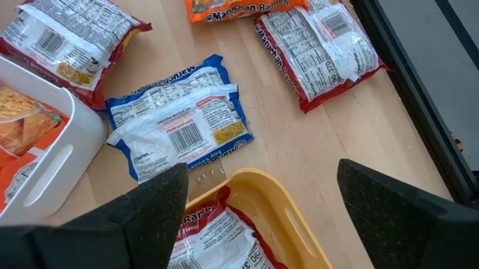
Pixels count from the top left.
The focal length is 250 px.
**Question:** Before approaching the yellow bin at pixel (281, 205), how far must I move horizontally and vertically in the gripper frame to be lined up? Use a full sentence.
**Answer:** The sideways and vertical offset from the gripper's axis to the yellow bin at pixel (281, 205) is 1.1 inches right and 3.3 inches down.

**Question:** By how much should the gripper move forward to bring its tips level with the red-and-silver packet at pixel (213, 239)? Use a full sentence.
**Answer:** Counting only the direction the gripper points, the red-and-silver packet at pixel (213, 239) is ahead of the jaw tips by 2.9 inches.

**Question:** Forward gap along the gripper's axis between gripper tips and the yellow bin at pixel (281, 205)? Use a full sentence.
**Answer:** Along the gripper's pointing direction, the yellow bin at pixel (281, 205) lies ahead of the fingertips by 3.6 inches.

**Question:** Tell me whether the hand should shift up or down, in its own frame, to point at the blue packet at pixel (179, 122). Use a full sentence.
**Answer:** For pointing at the blue packet at pixel (179, 122), the required vertical shift in gripper coordinates is down.

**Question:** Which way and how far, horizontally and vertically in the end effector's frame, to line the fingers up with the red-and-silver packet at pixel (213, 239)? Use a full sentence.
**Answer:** Aligning the claw with the red-and-silver packet at pixel (213, 239) in the gripper frame takes 1.3 inches left and 4.3 inches down.

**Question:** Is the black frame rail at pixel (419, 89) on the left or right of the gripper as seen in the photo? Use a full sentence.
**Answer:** The black frame rail at pixel (419, 89) is positioned to the gripper's right.

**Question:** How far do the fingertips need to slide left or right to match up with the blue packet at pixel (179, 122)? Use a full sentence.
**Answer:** In the left-right direction, the blue packet at pixel (179, 122) is displaced from the claw by 2.8 inches left.

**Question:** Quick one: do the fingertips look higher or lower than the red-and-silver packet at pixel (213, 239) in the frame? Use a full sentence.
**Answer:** The fingertips are higher in the frame.

